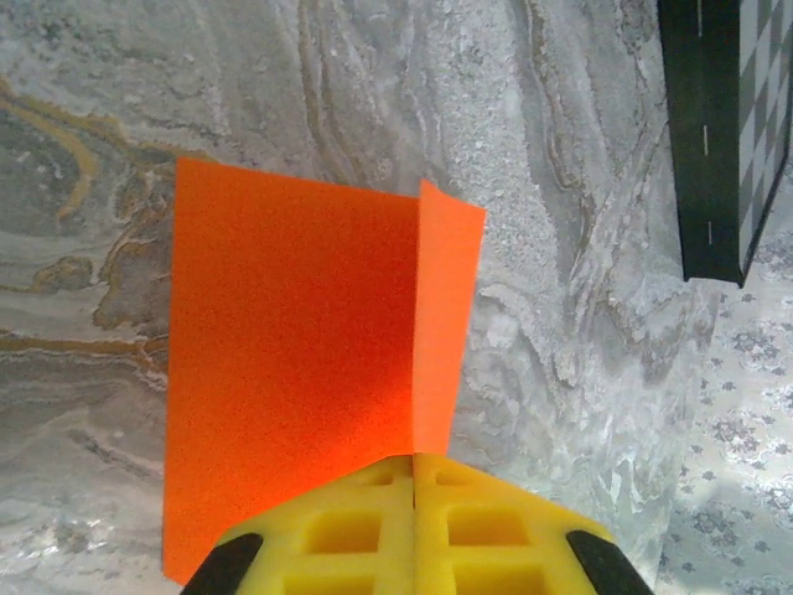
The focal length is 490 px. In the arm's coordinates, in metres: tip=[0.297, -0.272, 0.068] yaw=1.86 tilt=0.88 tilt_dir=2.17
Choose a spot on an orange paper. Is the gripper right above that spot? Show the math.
Orange paper: pixel (320, 296)
Spot straight below the gripper: (269, 410)
Error right in the picture: about 0.015 m
Error up in the picture: about 0.027 m
Picture right, in the arm's axes = (cos(yaw), sin(yaw)) = (cos(1.86), sin(1.86)) = (-0.285, 0.958)
Picture up, in the arm's axes = (-sin(yaw), cos(yaw)) = (-0.958, -0.285)
Move = error right * picture right + error up * picture up = 0.015 * (-0.285, 0.958) + 0.027 * (-0.958, -0.285) = (-0.030, 0.007) m
Target = tip + move = (0.297, -0.272) + (-0.030, 0.007) = (0.267, -0.265) m
Distance to move = sqrt((-0.030)^2 + 0.007^2) = 0.031 m
Lined up (within 0.02 m)? 0.031 >= 0.02, so no
